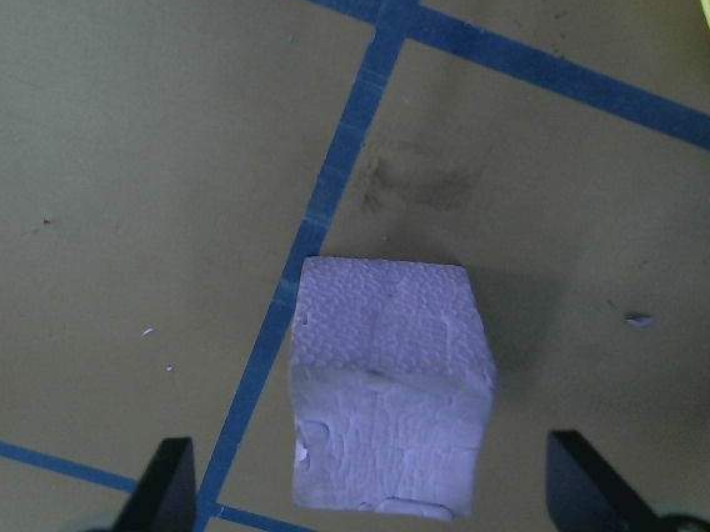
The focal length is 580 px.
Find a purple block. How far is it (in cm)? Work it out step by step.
Pixel: (390, 381)
Opposite edges: (289, 381), (493, 397)
Size in pixels = sqrt((493 - 289)^2 + (397 - 381)^2) = 205 px
Real size ≈ 5.7 cm
Distance = focal length * real size / size in pixels = 580 * 5.7 / 205 = 16.1 cm
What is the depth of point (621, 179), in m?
0.19
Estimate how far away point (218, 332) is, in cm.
22.9
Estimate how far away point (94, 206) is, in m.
0.21
